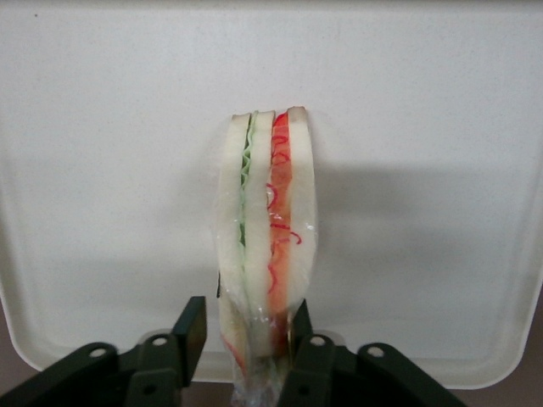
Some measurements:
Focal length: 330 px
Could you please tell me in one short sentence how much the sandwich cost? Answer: I'm sorry, but the photo doesn't show what the sandwich cost.
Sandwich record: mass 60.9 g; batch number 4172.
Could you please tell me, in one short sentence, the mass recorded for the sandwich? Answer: The sandwich's recorded mass is 60.9 g.
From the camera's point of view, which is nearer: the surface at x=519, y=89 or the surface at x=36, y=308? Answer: the surface at x=519, y=89
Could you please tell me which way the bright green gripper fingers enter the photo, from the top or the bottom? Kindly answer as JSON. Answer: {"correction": "The gripper fingers are black, not bright green.", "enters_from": "bottom"}
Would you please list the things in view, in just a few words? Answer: Wrapped sandwich, pale tray, gripper fingers.
